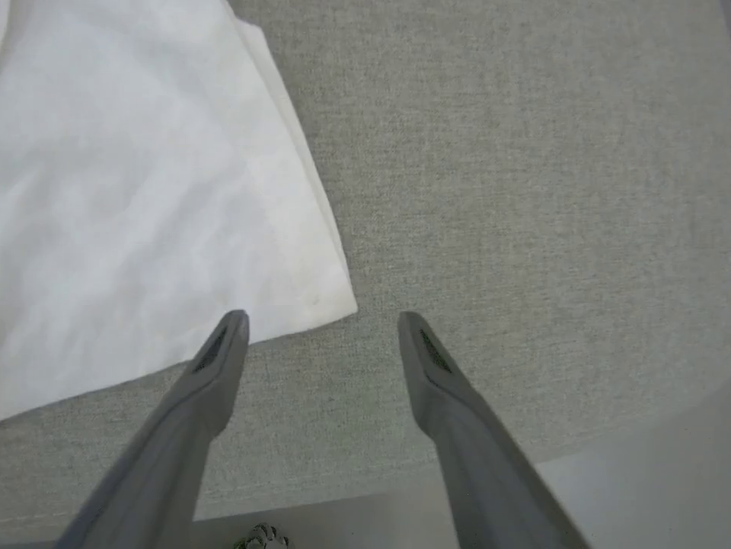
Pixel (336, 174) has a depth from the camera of 13 centimeters.
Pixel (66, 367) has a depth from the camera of 11 centimeters.
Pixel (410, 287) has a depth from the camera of 14 centimeters.
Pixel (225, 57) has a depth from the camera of 11 centimeters.
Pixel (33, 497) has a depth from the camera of 10 centimeters.
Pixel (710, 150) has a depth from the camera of 18 centimeters.
